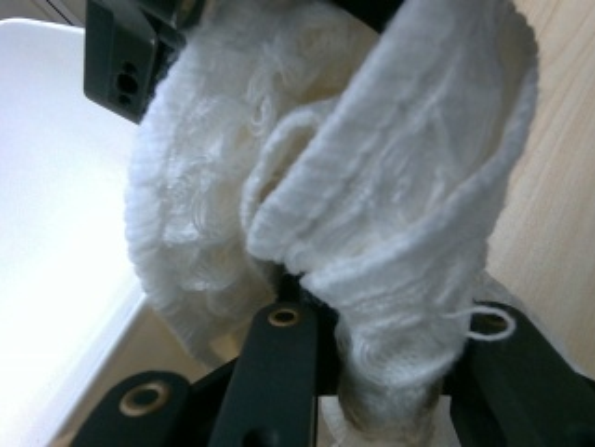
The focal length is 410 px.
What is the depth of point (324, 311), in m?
0.077
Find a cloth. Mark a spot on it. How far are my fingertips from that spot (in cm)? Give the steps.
Where the fingertips would meet: pixel (367, 250), depth ≈ 11.4 cm
Cloth: pixel (331, 144), depth ≈ 5.7 cm
Forward = object depth - fingertip depth = 5.7 - 11.4 = -5.7 cm
Right of the fingertips ≈ -1.0 cm
Down from the fingertips ≈ -1.9 cm
Straight-line distance = sqrt(forward^2 + right^2 + down^2) = sqrt((-5.7)^2 + (-1.0)^2 + (-1.9)^2) = 6.1 cm
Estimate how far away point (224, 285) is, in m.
0.082
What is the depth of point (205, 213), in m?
0.073
